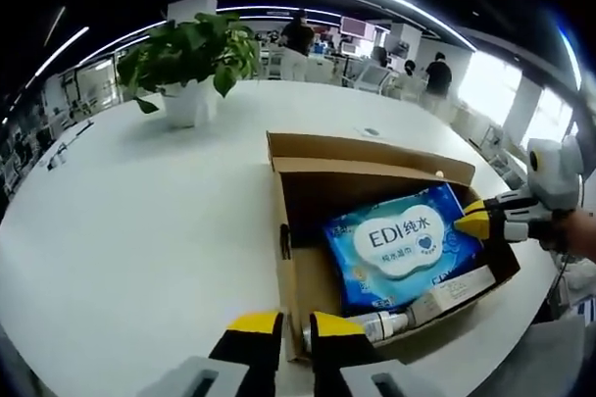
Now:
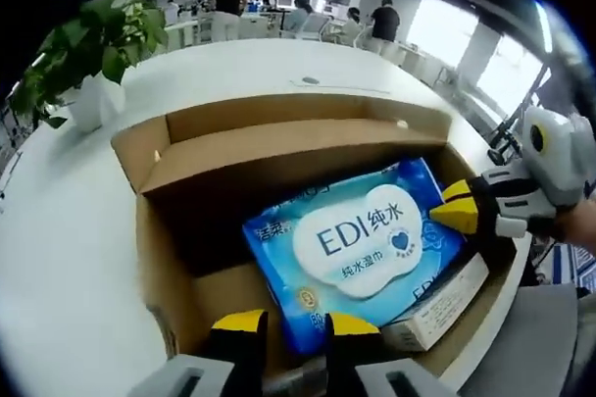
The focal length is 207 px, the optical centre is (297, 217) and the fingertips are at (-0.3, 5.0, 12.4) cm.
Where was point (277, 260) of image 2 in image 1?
[342, 247]
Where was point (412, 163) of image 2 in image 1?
[440, 188]
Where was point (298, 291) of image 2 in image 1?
[353, 267]
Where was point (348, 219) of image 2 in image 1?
[390, 225]
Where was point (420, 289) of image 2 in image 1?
[437, 278]
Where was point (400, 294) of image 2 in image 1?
[422, 280]
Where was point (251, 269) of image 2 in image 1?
[322, 251]
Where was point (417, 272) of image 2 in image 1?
[436, 267]
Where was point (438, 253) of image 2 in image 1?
[455, 255]
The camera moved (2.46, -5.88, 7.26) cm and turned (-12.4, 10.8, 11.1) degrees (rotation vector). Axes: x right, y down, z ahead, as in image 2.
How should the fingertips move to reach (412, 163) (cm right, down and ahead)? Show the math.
Same point in image 1: (440, 188)
Lens distortion: too large to triangulate
Estimated depth ≈ 16.4 cm
Right of the camera ≈ 10.5 cm
Down from the camera ≈ -5.0 cm
Offset = (right, down, depth) - fingertips = (10.5, -5.0, 16.4) - (-0.3, 5.0, 12.4) = (10.8, -10.0, 4.0) cm
Between the fingers? no
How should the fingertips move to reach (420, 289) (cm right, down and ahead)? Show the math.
Same point in image 1: (437, 278)
Lens distortion: significant, but it mostly cancels in the depth
Corrected for the turn = (437, 278) rotated by (12.4, -10.8, -11.1) degrees = (387, 207)
Disparity in y = 207 - 289 = -82 px
Pixels from centre = 207 - 217 = -10 px
Depth = (focal length × move down - pixels from centre × move ahead) / disparity = (207 × (-5.88) - (-10) × 7.26) / (-82) = (-1217.16 - (-72.6)) / (-82) = -1144.56 / (-82) = 14.0 cm
Right of the camera ≈ 10.0 cm
Down from the camera ≈ 5.9 cm
Offset = (right, down, depth) - fingertips = (10.0, 5.9, 14.0) - (-0.3, 5.0, 12.4) = (10.3, 0.9, 1.6) cm
Between the fingers? no
